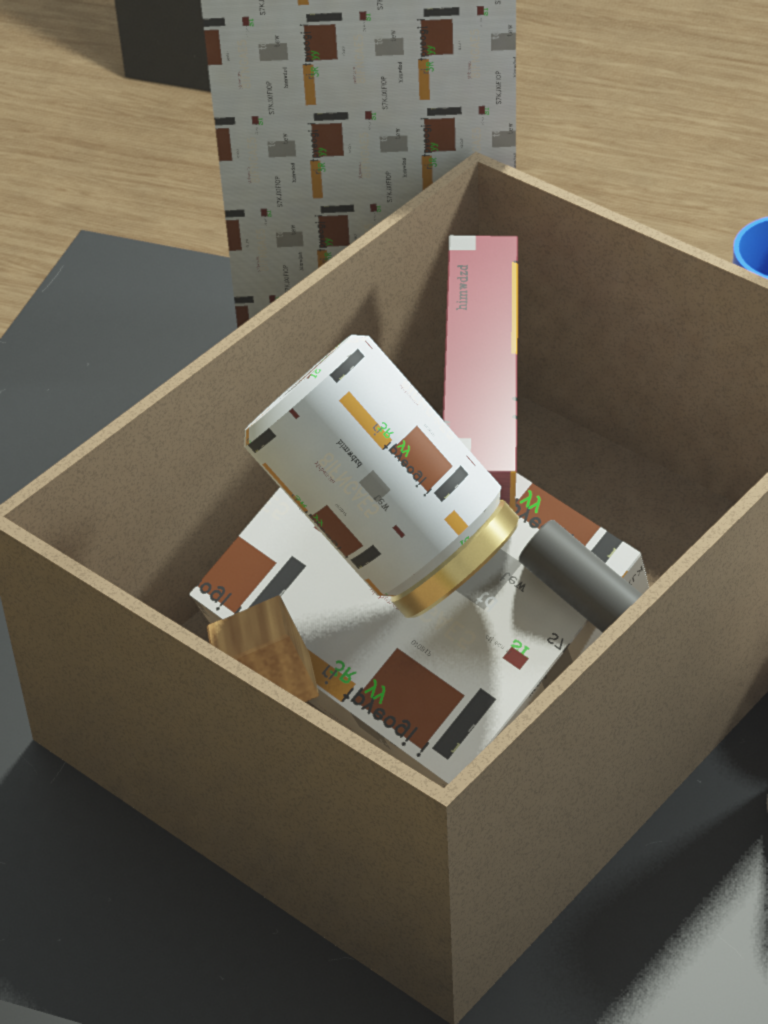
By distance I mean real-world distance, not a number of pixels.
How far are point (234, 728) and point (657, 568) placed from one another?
0.34m

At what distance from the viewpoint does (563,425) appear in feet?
4.67

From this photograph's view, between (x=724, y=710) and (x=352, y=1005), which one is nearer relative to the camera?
(x=352, y=1005)

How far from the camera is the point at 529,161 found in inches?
117.43

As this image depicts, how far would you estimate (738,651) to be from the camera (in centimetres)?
119.4

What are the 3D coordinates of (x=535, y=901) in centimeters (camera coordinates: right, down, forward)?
(7.5, 19.3, 112.1)

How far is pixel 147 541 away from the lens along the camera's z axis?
1246mm

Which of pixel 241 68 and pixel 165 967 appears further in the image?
pixel 241 68

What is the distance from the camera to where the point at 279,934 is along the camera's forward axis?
115.3 centimetres

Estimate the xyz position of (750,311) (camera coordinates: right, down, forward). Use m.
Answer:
(0.205, -0.112, 1.264)

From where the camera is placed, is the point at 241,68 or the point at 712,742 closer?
the point at 712,742

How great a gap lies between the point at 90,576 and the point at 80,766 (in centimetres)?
16.8

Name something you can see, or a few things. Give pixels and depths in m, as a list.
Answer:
- jar (382, 477): 1.099 m
- box (483, 353): 1.231 m

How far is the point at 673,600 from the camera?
1094 millimetres

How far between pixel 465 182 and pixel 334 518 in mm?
314

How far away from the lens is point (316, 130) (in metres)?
1.34

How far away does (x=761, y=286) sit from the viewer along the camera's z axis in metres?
1.25

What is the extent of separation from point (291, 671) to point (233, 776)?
6.5cm
